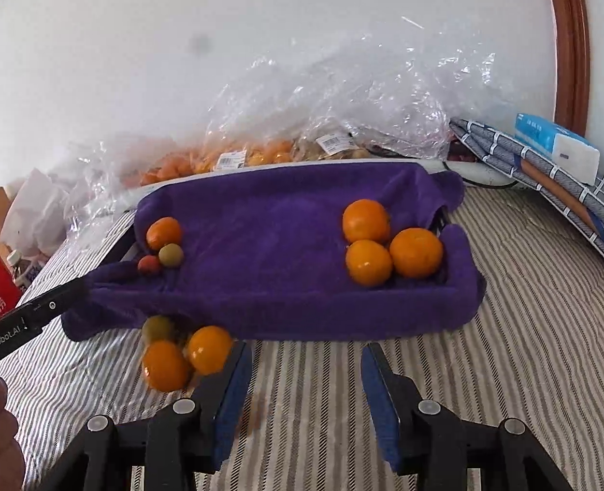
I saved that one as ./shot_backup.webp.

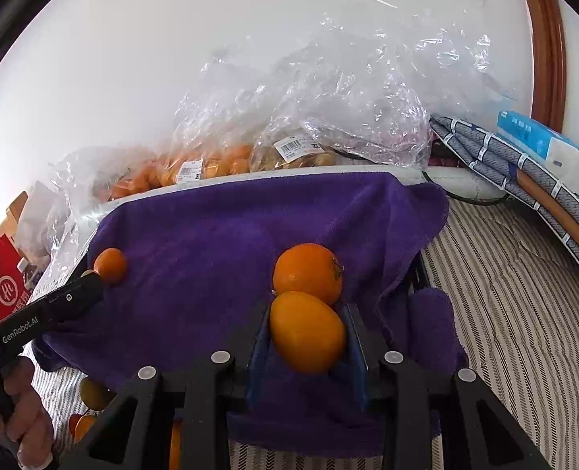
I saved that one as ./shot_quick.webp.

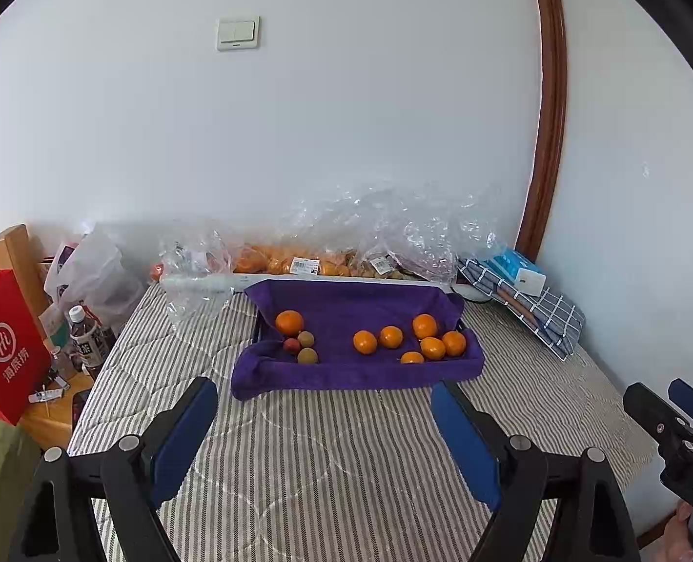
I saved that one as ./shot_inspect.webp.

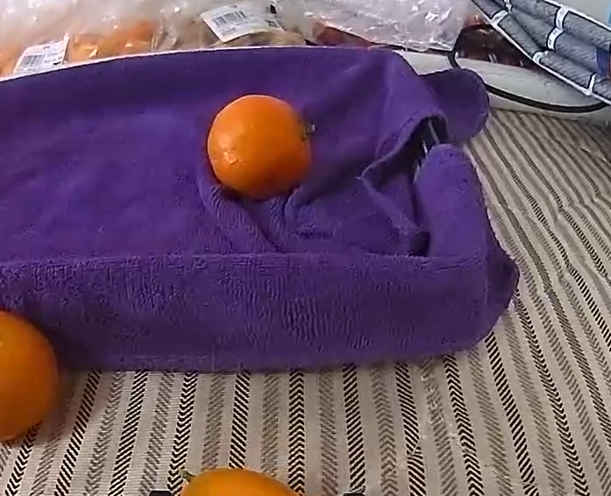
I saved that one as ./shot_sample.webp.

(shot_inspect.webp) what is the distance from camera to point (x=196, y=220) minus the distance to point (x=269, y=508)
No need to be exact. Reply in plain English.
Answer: The front-to-back separation from point (x=269, y=508) back to point (x=196, y=220) is 39 centimetres.
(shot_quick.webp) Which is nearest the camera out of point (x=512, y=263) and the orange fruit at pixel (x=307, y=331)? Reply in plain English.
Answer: The nearer to the camera, of point (x=512, y=263) and the orange fruit at pixel (x=307, y=331), is the orange fruit at pixel (x=307, y=331).
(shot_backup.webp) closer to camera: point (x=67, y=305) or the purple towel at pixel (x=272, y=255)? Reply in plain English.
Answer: Of point (x=67, y=305) and the purple towel at pixel (x=272, y=255), the lower depth value goes to point (x=67, y=305).
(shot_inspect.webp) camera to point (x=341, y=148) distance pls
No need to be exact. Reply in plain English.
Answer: The estimated depth of point (x=341, y=148) from the camera is 60 centimetres.
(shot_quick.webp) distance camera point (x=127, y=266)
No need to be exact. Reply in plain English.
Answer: Point (x=127, y=266) sits 22 centimetres from the camera.
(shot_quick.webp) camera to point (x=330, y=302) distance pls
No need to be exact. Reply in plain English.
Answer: Point (x=330, y=302) appears at a camera distance of 14 centimetres.
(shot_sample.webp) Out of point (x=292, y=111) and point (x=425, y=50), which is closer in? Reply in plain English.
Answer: Checking point (x=292, y=111) against point (x=425, y=50), the one with less depth is point (x=292, y=111).
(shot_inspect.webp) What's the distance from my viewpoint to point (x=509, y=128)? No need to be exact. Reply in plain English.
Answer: Along the camera's viewing axis, point (x=509, y=128) is 63 centimetres out.
